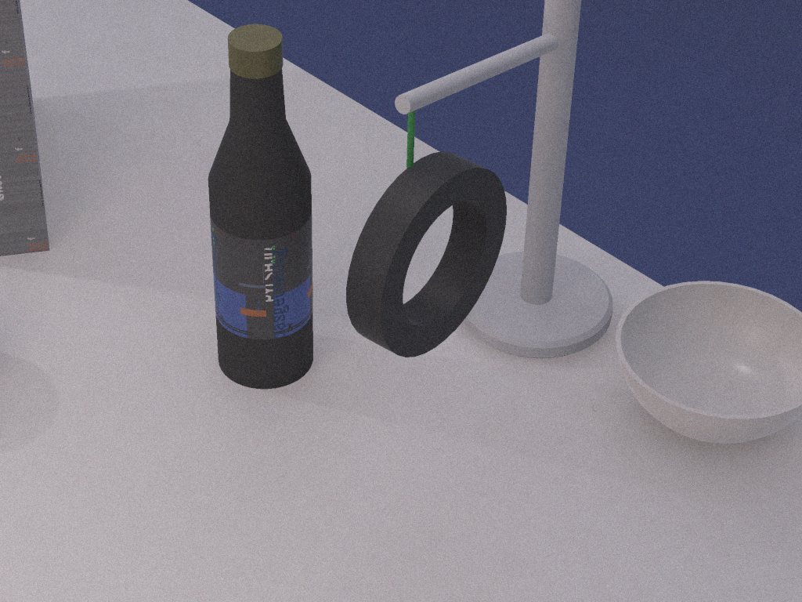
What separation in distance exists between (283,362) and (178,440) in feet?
0.267

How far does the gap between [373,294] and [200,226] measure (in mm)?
311

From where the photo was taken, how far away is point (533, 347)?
109.3 centimetres

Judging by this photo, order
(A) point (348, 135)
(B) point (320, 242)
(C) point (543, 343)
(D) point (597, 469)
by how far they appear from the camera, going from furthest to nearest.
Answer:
1. (A) point (348, 135)
2. (B) point (320, 242)
3. (C) point (543, 343)
4. (D) point (597, 469)

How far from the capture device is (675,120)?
9.033 ft

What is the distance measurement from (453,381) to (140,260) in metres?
0.240

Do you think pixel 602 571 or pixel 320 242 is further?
pixel 320 242

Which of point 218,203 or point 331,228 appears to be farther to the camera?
point 331,228

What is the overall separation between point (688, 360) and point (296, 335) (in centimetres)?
24.8

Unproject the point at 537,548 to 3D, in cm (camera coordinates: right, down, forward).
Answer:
(7.7, 13.9, 97.4)

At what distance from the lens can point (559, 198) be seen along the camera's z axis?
1075 millimetres

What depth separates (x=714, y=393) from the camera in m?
1.073

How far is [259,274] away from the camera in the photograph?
1.017 meters

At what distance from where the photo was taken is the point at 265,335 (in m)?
1.046

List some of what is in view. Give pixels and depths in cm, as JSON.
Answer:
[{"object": "bottle", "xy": [261, 224], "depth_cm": 99.5}]

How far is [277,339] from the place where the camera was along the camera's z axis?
3.447ft

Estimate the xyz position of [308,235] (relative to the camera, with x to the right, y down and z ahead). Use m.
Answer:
(-0.054, -0.039, 1.025)

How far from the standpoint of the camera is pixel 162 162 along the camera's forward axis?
1.264 metres
